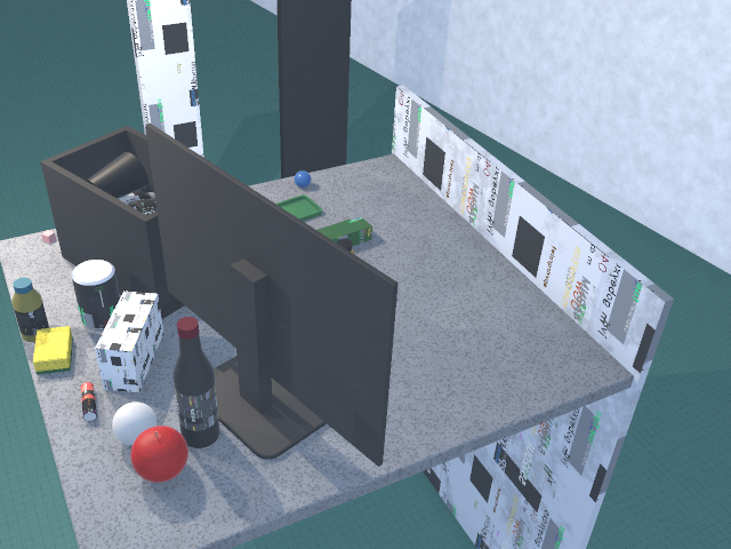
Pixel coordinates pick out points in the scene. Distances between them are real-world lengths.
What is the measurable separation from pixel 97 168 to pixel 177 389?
0.61 meters

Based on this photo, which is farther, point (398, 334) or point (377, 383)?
point (398, 334)

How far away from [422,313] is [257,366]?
0.41 meters

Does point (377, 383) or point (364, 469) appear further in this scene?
point (364, 469)

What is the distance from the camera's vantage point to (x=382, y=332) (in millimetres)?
1011

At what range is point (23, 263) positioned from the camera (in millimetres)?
1615

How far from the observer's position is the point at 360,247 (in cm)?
170.8

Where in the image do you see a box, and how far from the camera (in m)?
(129, 342), 1.307 m

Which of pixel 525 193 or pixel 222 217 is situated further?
pixel 525 193

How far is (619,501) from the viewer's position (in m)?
2.33

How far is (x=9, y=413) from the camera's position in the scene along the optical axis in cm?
249.6

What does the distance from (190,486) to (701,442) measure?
1.88 m

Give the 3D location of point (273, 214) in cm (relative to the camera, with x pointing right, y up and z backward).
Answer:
(-12.4, 8.1, -108.4)

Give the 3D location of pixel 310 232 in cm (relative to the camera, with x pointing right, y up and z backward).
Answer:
(-7.1, 5.4, -103.8)

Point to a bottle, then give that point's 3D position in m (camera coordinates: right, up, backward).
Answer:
(194,388), at (-0.250, -0.166, -1.181)

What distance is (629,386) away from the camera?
4.737ft

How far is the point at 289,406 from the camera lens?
1.32 metres

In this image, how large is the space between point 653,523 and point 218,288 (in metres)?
1.59

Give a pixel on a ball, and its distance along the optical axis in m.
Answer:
(133, 421), 1.219 m

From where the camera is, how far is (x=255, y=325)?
1.20 metres
